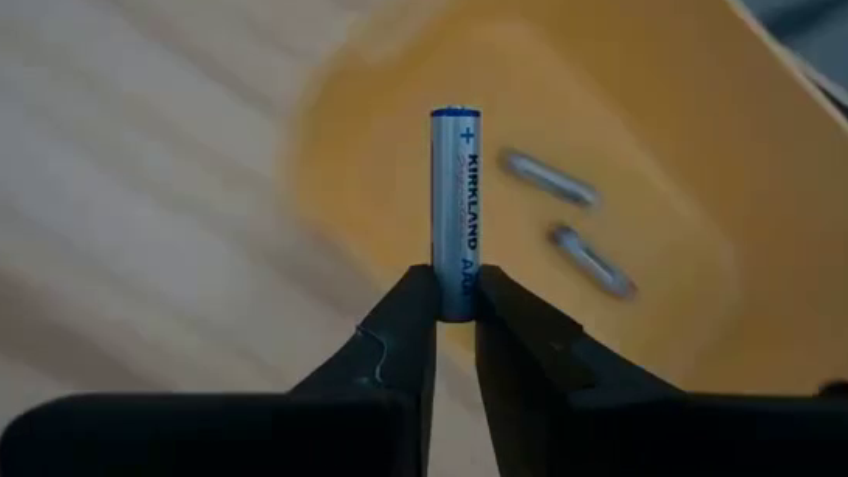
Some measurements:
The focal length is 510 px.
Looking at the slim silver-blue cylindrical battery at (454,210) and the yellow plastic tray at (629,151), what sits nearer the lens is the slim silver-blue cylindrical battery.
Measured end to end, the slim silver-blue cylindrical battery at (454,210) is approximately 1.6 in.
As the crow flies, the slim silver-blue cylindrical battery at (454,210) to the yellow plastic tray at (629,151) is 6.6 in.
